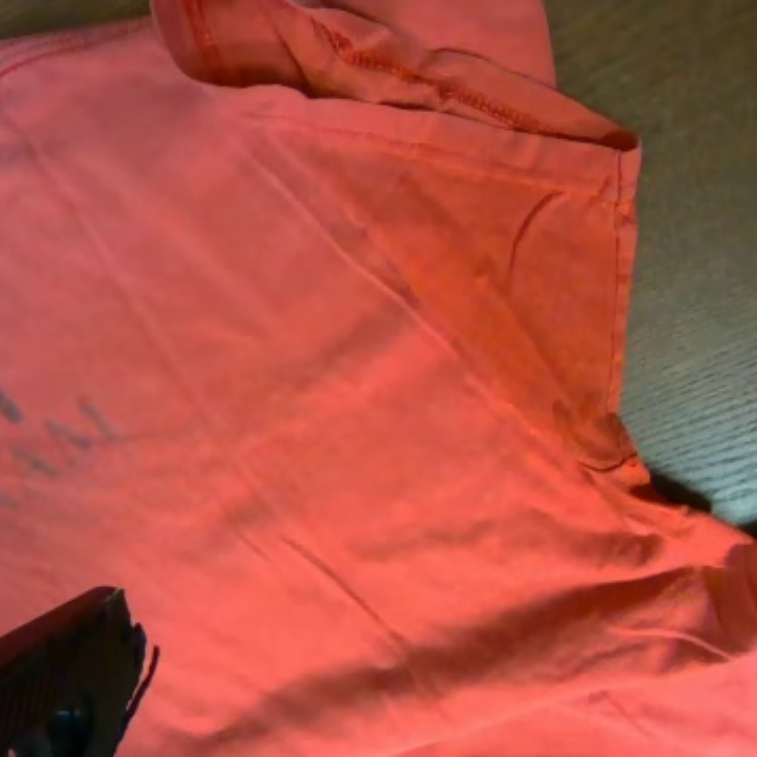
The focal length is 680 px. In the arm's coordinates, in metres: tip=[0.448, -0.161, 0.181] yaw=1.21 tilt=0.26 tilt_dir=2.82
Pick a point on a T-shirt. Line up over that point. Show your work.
T-shirt: pixel (205, 326)
Where the gripper would land: (454, 383)
Error right in the picture ≈ -0.101 m
Error up in the picture ≈ 0.022 m
Picture right, in the arm's axes = (cos(yaw), sin(yaw)) = (cos(1.21), sin(1.21)) = (0.353, 0.936)
Picture up, in the arm's axes = (-sin(yaw), cos(yaw)) = (-0.936, 0.353)
Move = error right · picture right + error up · picture up = -0.101 · (0.353, 0.936) + 0.022 · (-0.936, 0.353) = (-0.056, -0.087) m
Target = tip + move = (0.448, -0.161) + (-0.056, -0.087) = (0.392, -0.248) m
Length of the move = √((-0.056)² + (-0.087)²) = 0.103 m
Lined up to begin with (within 0.02 m)? 0.103 ≥ 0.02, so no
